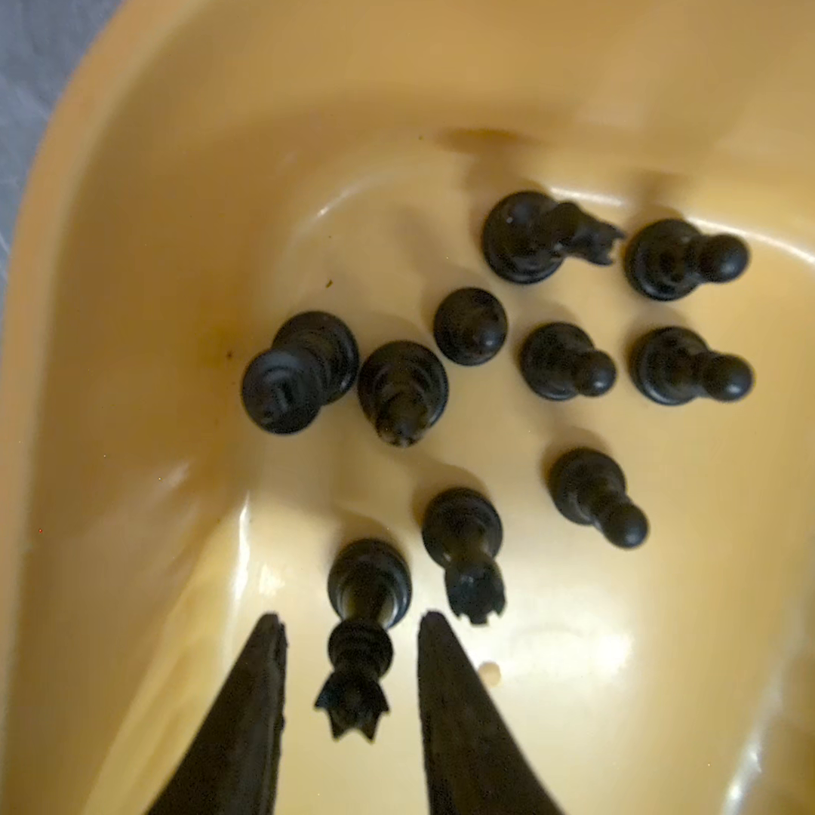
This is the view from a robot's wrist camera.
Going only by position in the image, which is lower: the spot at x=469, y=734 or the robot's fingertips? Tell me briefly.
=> The spot at x=469, y=734 is lower in the image.
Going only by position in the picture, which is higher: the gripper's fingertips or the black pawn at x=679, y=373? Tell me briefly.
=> The black pawn at x=679, y=373 is higher in the picture.
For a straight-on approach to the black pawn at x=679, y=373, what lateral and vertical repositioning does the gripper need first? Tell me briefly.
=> 6.6 cm right and 3.9 cm up in the tool frame.
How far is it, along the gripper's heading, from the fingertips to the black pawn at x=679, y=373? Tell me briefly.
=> Estimated 2.7 cm.
